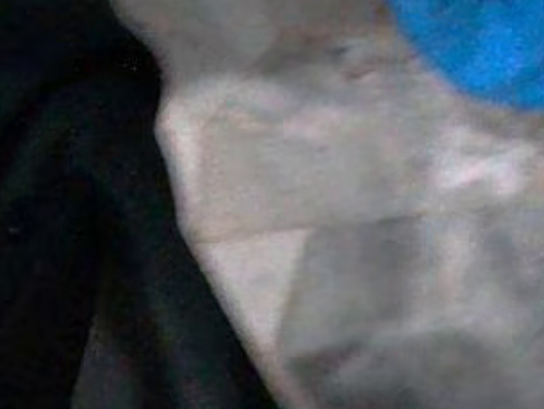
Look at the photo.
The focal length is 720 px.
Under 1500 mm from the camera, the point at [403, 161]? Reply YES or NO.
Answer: YES
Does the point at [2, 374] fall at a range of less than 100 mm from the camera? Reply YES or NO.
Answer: YES
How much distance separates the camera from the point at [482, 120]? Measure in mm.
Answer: 1022 mm
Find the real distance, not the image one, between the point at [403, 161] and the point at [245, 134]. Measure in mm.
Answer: 216 mm
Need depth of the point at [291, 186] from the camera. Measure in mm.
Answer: 915 mm
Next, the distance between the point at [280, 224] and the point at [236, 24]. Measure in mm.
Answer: 296 mm
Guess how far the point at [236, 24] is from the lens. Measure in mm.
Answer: 994 mm
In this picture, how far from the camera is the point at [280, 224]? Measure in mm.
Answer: 893 mm
